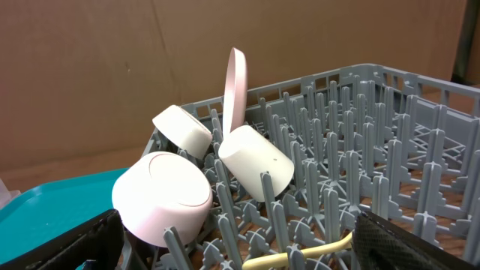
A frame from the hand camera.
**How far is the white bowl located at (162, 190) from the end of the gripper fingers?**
18 cm, roughly.

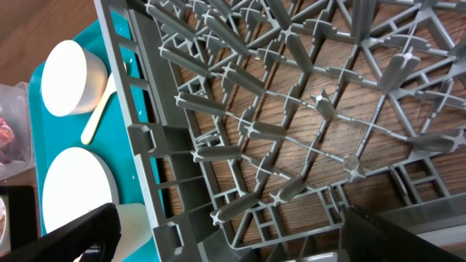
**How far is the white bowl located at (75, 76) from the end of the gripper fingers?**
37 cm, roughly.

